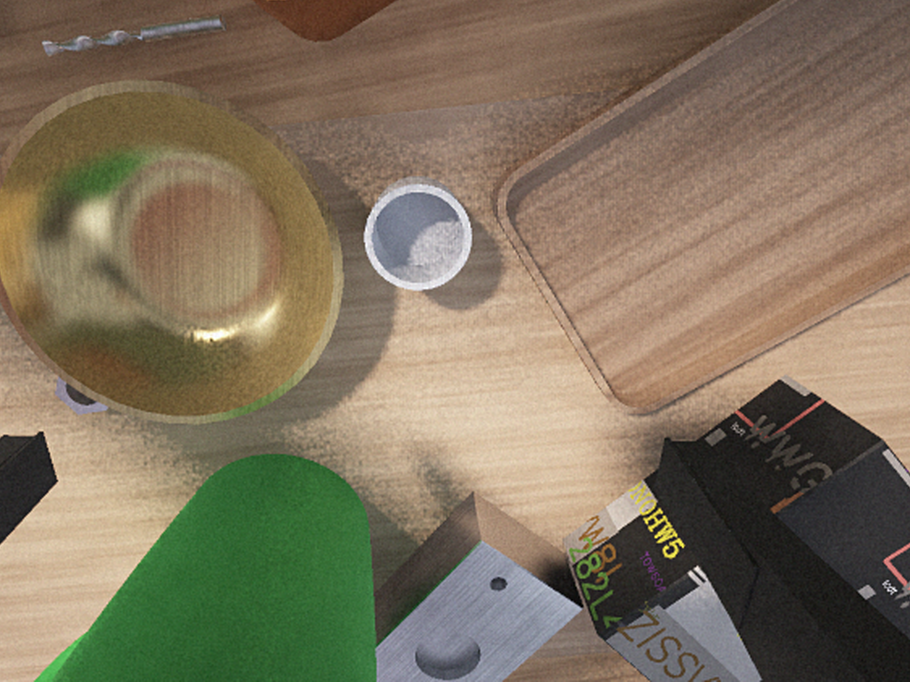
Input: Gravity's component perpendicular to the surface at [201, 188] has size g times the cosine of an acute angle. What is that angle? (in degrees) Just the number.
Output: 0
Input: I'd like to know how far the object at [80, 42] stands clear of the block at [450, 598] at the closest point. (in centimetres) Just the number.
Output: 19.5
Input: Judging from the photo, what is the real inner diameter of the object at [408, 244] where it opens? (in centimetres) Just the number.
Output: 2.8
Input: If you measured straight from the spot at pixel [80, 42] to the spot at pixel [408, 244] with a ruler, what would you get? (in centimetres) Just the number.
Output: 12.3
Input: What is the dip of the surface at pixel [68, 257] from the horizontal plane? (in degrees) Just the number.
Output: 47
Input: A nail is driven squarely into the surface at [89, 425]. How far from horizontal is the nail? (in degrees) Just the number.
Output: 90
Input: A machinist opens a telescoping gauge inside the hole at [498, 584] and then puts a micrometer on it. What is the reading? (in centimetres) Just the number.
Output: 0.7
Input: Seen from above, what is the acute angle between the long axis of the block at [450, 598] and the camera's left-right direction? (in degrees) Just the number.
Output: 50
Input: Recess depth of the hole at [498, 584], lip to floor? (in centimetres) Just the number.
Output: 0.4
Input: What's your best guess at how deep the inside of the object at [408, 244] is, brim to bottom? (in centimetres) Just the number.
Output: 2.2
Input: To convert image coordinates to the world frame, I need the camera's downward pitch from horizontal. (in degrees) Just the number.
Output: 67
